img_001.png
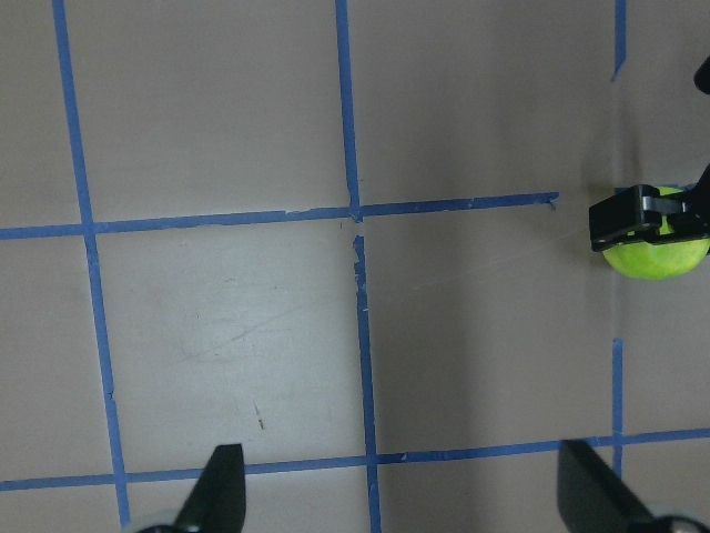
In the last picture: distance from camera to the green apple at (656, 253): 412 millimeters
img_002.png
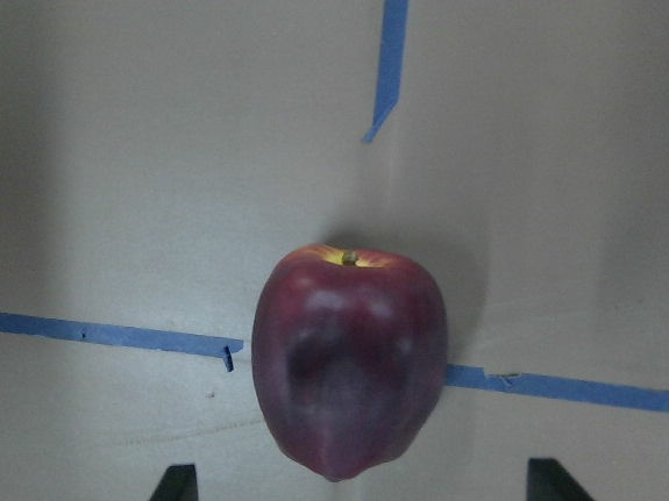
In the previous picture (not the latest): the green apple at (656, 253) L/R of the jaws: right
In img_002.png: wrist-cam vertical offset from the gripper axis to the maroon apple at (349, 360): 27 millimeters up
